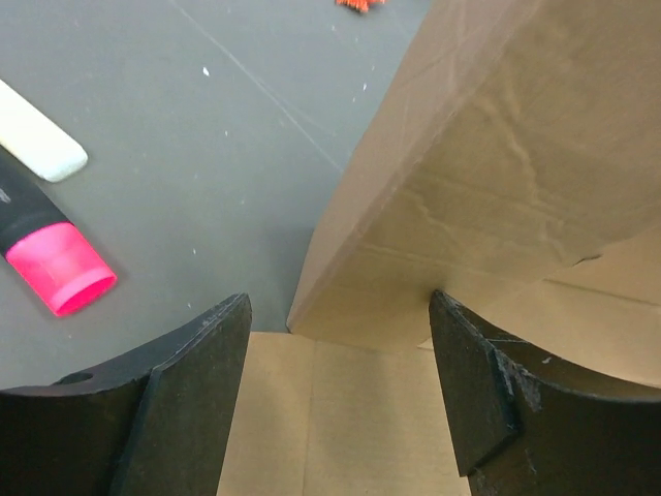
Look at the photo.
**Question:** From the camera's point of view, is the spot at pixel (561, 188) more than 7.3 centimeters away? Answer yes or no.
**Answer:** Yes.

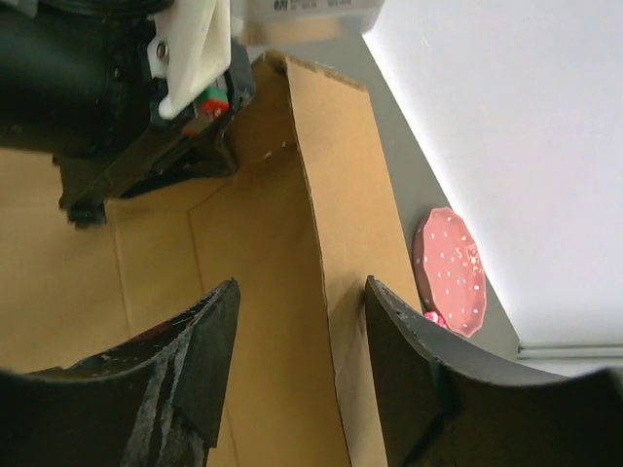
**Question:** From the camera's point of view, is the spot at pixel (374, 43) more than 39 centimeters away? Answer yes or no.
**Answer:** Yes.

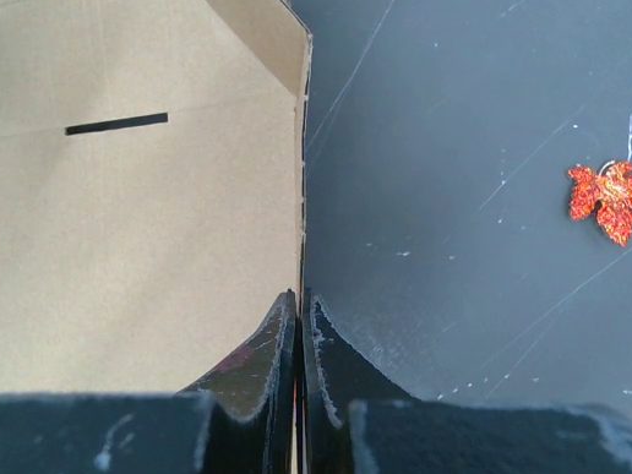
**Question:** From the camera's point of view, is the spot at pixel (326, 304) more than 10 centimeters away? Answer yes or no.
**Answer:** Yes.

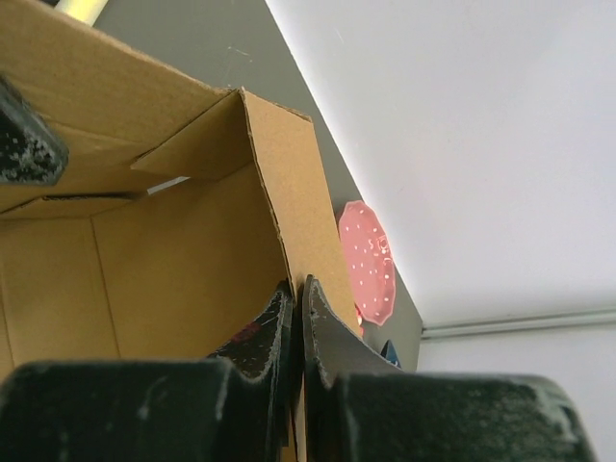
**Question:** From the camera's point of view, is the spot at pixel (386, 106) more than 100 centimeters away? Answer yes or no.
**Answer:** No.

